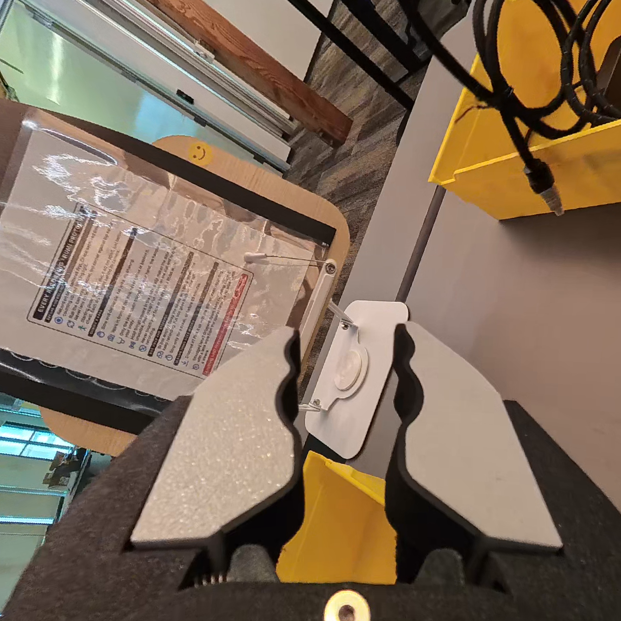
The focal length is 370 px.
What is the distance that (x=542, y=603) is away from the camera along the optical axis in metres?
0.046

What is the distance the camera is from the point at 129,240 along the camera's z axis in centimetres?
41.4

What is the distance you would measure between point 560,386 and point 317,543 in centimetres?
29.2

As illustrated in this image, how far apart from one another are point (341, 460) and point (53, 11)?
440.1 centimetres

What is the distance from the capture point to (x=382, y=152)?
2.456 meters

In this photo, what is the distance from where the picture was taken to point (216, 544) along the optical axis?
60mm

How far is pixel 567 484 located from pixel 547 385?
280 mm

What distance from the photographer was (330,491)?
15.14 inches

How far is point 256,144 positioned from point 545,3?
420.8cm

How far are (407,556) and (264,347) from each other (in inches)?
12.50

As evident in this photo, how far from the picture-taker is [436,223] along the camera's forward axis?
52.0 cm

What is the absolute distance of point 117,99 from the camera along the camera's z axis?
4.109 m

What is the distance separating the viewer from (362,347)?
0.536 meters

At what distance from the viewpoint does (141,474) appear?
0.073m

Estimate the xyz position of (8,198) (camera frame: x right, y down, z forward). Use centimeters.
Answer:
(-27.6, -9.9, 40.0)

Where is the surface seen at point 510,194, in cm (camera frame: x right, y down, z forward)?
(19.7, -10.9, 35.6)

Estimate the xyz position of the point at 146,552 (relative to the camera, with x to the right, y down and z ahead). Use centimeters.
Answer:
(-2.6, 3.9, 5.9)

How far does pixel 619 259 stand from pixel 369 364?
310 millimetres
